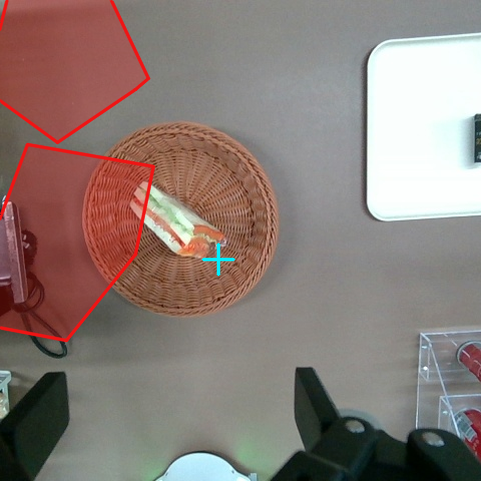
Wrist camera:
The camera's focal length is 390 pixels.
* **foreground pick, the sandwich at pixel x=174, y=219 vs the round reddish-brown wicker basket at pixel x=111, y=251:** sandwich
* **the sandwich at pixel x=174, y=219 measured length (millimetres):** 144
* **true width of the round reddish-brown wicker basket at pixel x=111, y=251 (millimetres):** 292
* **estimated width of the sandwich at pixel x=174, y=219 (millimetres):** 57
